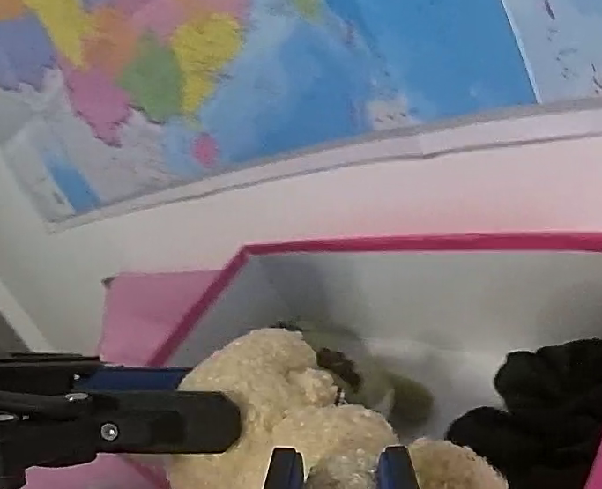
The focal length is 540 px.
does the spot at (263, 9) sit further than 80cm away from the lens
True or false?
false

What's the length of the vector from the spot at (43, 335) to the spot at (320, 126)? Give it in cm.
139.2cm

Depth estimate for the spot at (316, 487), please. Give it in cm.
11.2cm

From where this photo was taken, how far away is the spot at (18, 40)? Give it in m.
0.536m

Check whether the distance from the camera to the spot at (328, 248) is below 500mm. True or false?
true

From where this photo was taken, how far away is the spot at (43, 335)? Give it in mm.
1466mm

